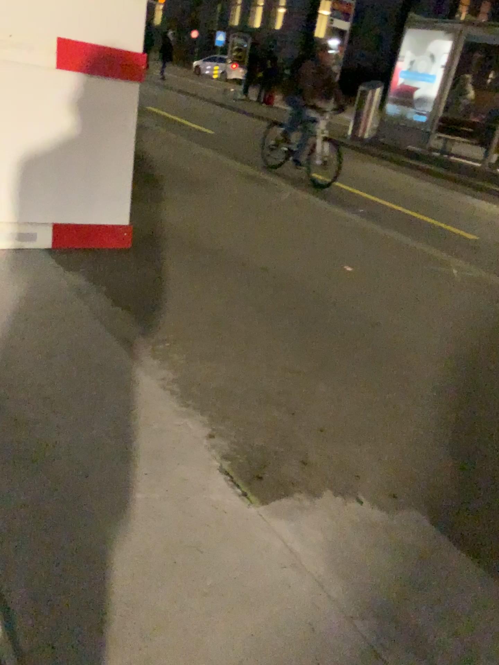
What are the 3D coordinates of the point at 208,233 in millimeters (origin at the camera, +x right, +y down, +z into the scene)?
(-305, -687, 4121)

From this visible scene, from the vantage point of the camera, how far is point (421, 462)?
6.53 ft

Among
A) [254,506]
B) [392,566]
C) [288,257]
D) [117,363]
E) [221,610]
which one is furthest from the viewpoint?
[288,257]

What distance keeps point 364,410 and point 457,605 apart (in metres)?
0.90

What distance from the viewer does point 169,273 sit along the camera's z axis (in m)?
3.24

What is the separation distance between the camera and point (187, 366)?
227 cm

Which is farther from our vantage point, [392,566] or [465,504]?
[465,504]

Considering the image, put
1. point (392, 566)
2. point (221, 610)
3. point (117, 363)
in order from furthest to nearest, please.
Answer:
point (117, 363) > point (392, 566) > point (221, 610)

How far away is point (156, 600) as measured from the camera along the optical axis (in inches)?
49.5

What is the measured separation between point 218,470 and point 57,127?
85.4 inches

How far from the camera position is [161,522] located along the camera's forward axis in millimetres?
1473

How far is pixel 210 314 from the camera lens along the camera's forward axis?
2803mm

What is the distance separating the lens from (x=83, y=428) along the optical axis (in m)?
1.76

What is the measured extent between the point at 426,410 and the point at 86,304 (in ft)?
5.36

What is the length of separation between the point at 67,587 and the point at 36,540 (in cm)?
16

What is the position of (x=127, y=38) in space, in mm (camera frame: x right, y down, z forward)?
(-652, -1541, 2953)

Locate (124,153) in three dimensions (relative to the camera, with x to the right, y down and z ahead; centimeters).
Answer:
(-73, -101, 322)

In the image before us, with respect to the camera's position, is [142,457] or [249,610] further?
[142,457]

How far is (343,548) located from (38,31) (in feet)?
9.04

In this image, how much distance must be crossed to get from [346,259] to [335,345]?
1655 millimetres

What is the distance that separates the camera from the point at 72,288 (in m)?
2.79

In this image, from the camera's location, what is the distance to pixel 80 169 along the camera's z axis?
3.13 m
